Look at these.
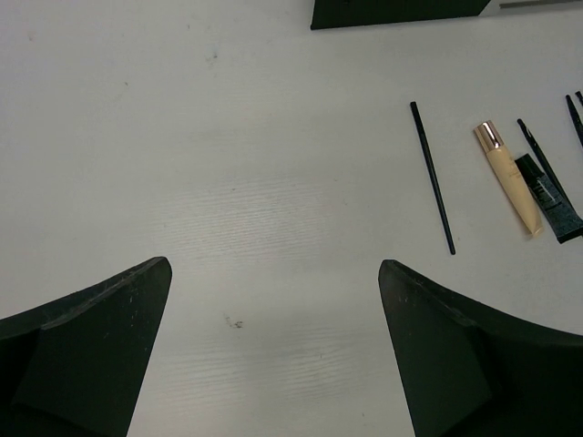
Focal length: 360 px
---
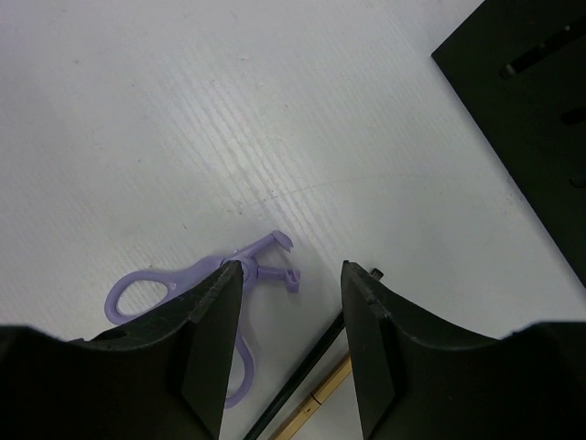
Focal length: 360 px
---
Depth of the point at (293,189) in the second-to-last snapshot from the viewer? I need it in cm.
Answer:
35.4 cm
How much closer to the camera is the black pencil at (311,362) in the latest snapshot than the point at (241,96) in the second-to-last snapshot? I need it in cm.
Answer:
17.6 cm
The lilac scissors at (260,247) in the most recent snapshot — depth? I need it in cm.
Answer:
18.9 cm
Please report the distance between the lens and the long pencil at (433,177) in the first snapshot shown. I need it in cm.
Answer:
35.8 cm
